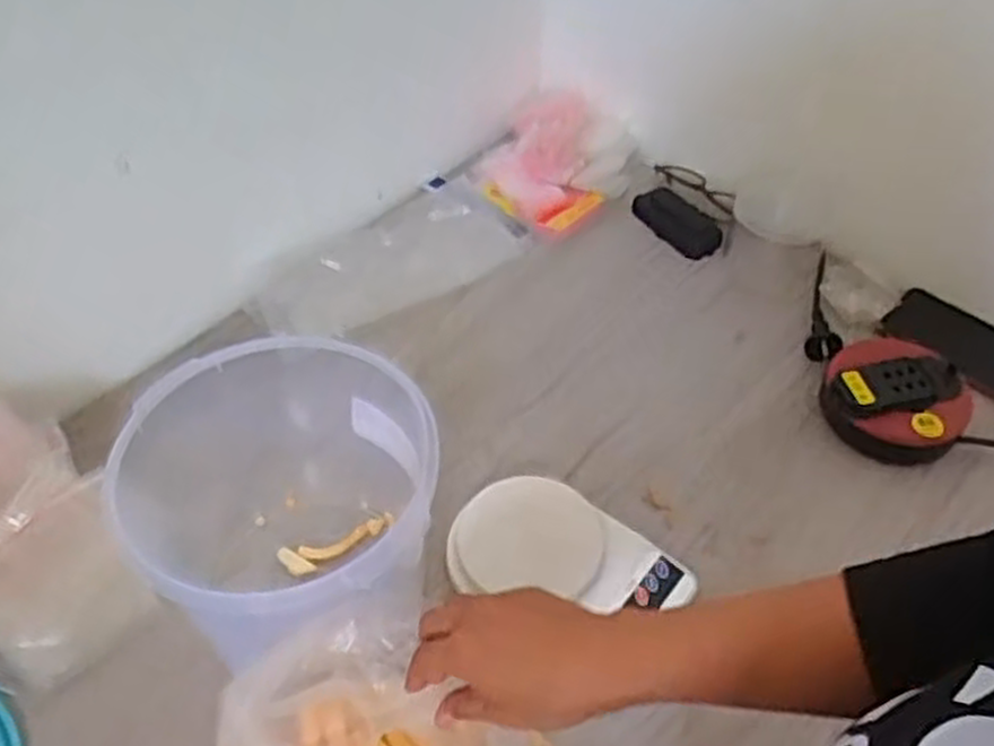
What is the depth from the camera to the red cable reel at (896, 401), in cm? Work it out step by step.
Edge pixels: (818, 403), (973, 403)
Real size across the line of sight ≈ 13.9 cm
Apparent size = 973 − 818 = 155 px
Focal length ≈ 890 px
Depth = focal length × real size / apparent size = 890 × 13.9 / 155 = 79.8 cm
